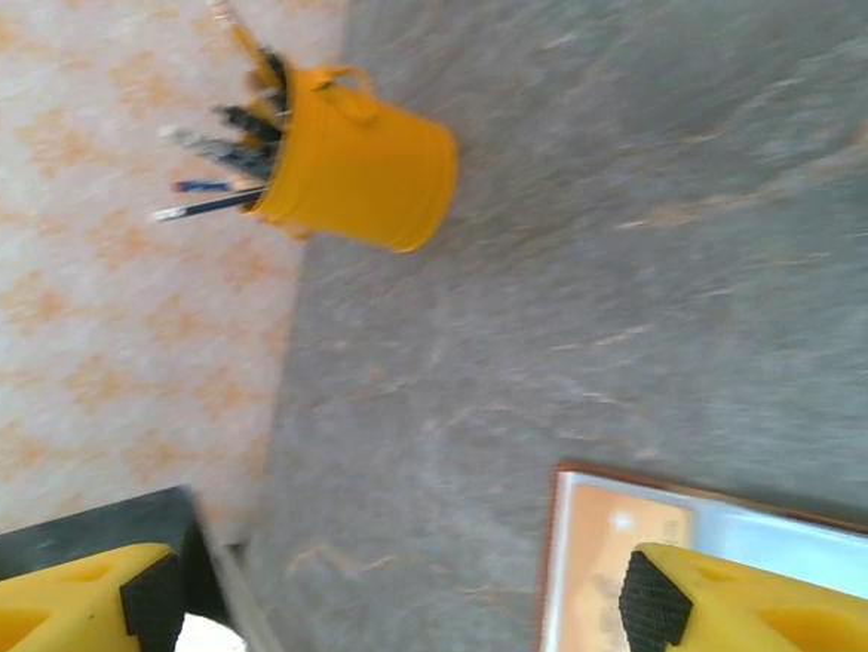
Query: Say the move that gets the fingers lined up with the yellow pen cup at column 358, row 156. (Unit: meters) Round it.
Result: Translate 0.02 m to the left and 0.03 m up.
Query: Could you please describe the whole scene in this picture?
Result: A grey, marble-patterned surface meets a pale wall with an orange floral pattern. A yellow cup of pens and pencils stands near the wall, and a flat item with an orange and a pale section lies at the lower right. Two yellow gripper fingers reach in from the bottom corners, and the picture is somewhat blurry.
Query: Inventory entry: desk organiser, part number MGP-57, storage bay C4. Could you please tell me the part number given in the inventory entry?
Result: MGP-57
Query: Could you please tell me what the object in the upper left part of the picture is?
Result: It is a yellow cup holding pens and pencils.
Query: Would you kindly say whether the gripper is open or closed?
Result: The gripper is open.
